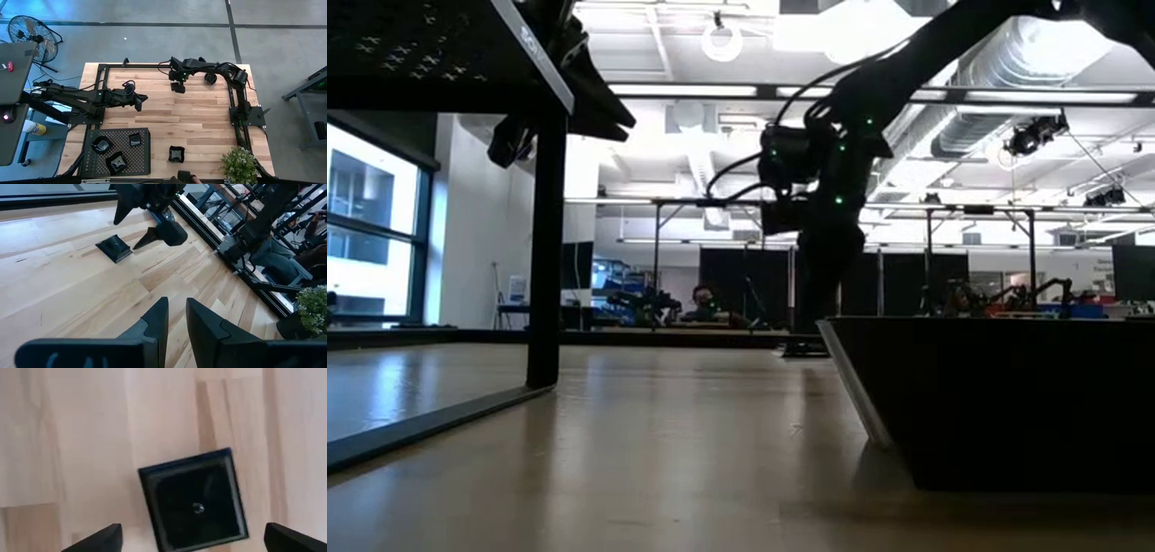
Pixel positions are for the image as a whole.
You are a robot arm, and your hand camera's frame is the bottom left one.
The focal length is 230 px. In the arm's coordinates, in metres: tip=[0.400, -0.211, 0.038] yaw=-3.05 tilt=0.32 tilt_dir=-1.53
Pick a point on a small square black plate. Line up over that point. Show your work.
Small square black plate: at (194, 502)
Going straight down, the gripper lands at: (191, 520)
Offset right in the picture ≈ 0.001 m
Offset up in the picture ≈ 0.012 m
Picture right, in the arm's axes = (cos(yaw), sin(yaw)) = (cos(-3.05), sin(-3.05)) = (-0.996, -0.091)
Picture up, in the arm's axes = (-sin(yaw), cos(yaw)) = (0.091, -0.996)
Move = offset right × picture right + offset up × picture up = 0.001 × (-0.996, -0.091) + 0.012 × (0.091, -0.996) = (0.000, -0.012) m
Target = tip + move = (0.400, -0.211) + (0.000, -0.012) = (0.400, -0.223) m
Length of the move = √(0.000² + (-0.012)²) = 0.012 m
Lined up already (within 0.02 m)? 0.012 < 0.02, so yes
